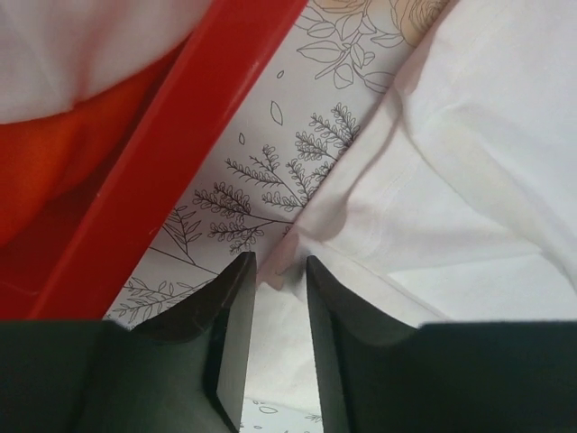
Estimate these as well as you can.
Compute the depth difference, the spot at (531,96) minus the spot at (73,250). Answer in a sentence. It's 90 mm deeper.
Which is the closer of the two, the spot at (345,396) or the spot at (283,278)? Answer in a sentence. The spot at (345,396) is closer.
What is the true 3D distance from the spot at (188,246) to the spot at (73,250)? Tell me briefly. Straight line: 87 mm.
Tell me how far into the scene the spot at (188,246) sits, measured from the camera. Tell me briefly. Close to 158 mm.
Which one is farther, camera-wise: the spot at (325,59) or the spot at (21,34)? Tell me briefly. The spot at (325,59), by depth.
distance from the spot at (531,96) to the spot at (345,396)? Answer in a sentence. That's roughly 170 mm.
